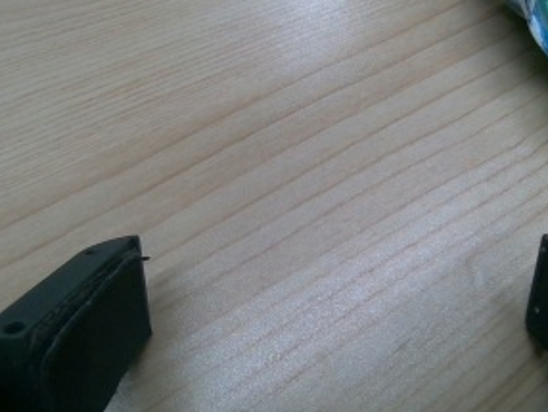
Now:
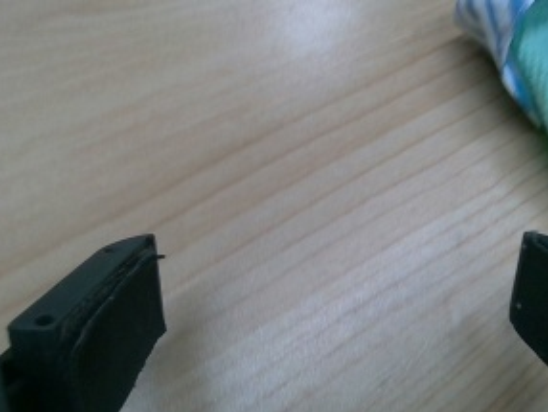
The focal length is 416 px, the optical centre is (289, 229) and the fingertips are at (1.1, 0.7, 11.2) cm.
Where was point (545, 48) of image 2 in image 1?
out of view
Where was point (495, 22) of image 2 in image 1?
out of view
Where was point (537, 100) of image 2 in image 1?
out of view
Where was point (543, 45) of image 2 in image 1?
out of view
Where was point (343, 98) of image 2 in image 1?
[357, 54]
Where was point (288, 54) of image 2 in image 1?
[298, 9]
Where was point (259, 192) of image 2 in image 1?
[268, 149]
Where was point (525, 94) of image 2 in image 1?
out of view
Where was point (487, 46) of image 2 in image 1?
[510, 1]
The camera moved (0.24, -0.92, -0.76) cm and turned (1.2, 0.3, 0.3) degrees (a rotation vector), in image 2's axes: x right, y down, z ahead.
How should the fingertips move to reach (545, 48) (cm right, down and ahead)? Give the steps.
Match in image 1: out of view, so can't triangulate
Depth by eye: about 13.1 cm
Right of the camera = (x - centre x) * depth / focal length = (545 - 289) * 13.1 / 416 = 8.1 cm
Down from the camera = (y - centre y) * depth / focal length = (48 - 229) * 13.1 / 416 = -5.7 cm
From the fingertips = (right, down, depth) - fingertips = (8.1, -5.7, 13.1) - (1.1, 0.7, 11.2) = (7.0, -6.4, 1.9) cm
If I closed now, would that point be between the fingertips? no
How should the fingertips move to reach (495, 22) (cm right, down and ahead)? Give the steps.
Match in image 1: out of view, so can't triangulate
Depth by eye: about 12.9 cm
Right of the camera = (x - centre x) * depth / focal length = (495 - 289) * 12.9 / 416 = 6.4 cm
Down from the camera = (y - centre y) * depth / focal length = (22 - 229) * 12.9 / 416 = -6.4 cm
From the fingertips = (right, down, depth) - fingertips = (6.4, -6.4, 12.9) - (1.1, 0.7, 11.2) = (5.3, -7.1, 1.7) cm
If I closed now, would that point be between the fingertips? no
